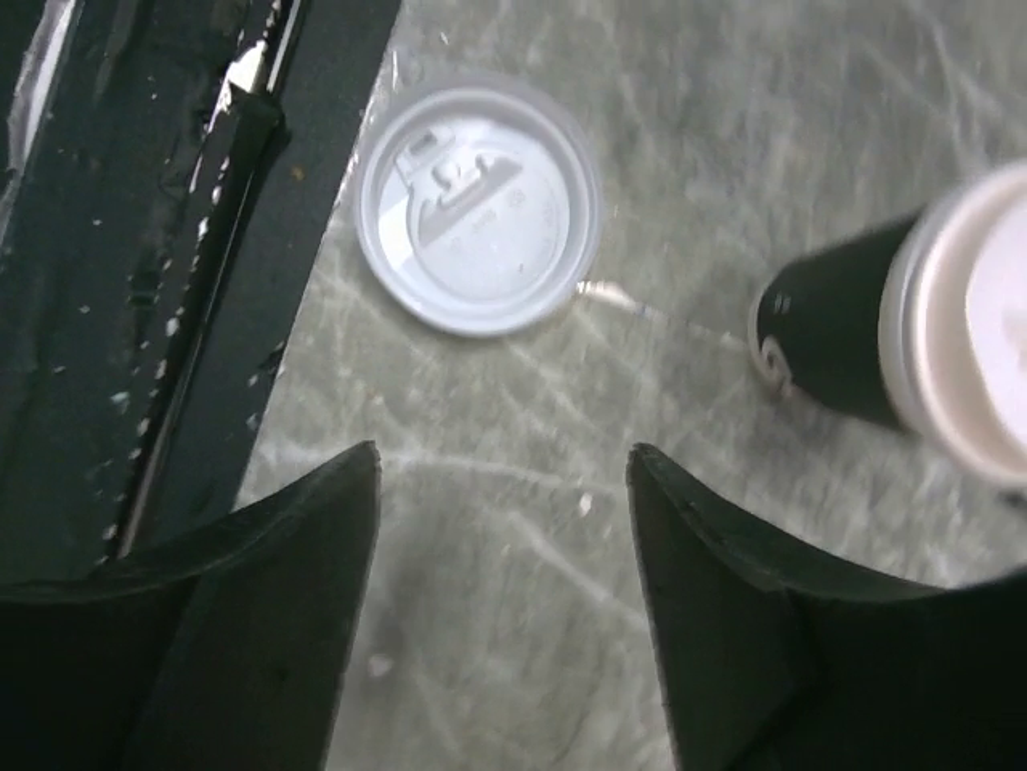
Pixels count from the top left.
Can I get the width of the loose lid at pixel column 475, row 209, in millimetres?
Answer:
~97 mm.
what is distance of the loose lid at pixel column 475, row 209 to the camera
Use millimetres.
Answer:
~243 mm.
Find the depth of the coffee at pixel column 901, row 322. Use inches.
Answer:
~6.5 in.
